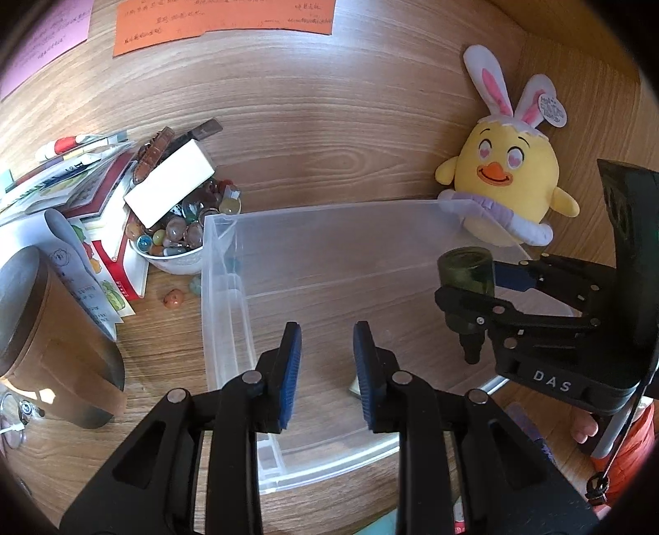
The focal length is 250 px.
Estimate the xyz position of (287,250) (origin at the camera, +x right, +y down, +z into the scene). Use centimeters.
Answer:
(-3.3, -1.3, 19.8)

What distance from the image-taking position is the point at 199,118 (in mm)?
187

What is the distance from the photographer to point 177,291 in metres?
0.197

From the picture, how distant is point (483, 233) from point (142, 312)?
34.2cm

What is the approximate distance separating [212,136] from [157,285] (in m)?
0.155

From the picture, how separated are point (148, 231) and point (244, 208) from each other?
0.124 m

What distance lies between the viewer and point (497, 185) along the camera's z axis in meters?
0.241

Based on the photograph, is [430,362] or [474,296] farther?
[430,362]

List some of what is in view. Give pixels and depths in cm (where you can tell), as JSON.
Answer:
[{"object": "white box", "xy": [171, 187], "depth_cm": 15.7}, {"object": "brown cylindrical container", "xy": [45, 329]}, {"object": "clear plastic bin", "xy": [231, 288]}]

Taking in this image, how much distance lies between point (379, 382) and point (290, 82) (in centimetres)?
25.4

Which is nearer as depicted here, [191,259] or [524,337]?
[524,337]

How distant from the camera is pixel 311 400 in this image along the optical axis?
155 mm

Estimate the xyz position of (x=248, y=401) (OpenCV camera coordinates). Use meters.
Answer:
(-0.025, 0.040, 0.066)

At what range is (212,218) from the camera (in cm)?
15.6

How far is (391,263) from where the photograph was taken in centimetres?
25.3

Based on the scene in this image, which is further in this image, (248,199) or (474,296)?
(248,199)

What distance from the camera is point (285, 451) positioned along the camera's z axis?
12.8 centimetres

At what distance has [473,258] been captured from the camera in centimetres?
14.6
